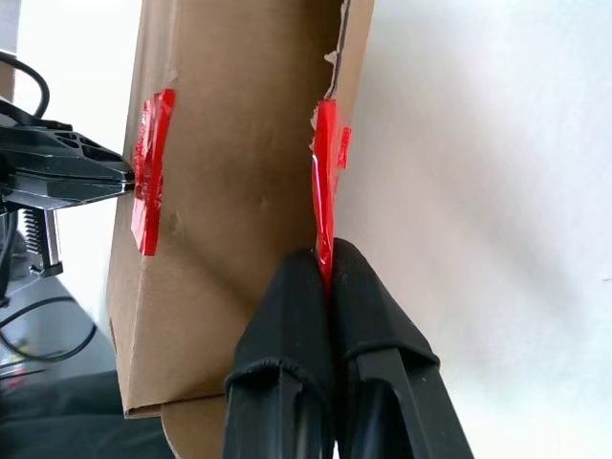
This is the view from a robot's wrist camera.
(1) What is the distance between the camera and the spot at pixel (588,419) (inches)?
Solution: 4.8 inches
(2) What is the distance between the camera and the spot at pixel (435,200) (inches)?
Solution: 6.1 inches
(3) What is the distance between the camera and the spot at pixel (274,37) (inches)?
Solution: 4.0 inches
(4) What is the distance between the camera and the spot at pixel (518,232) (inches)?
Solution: 5.3 inches
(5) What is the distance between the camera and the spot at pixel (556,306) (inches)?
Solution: 5.0 inches
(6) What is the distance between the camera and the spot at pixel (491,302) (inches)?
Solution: 5.5 inches
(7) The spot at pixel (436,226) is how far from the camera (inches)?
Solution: 6.0 inches
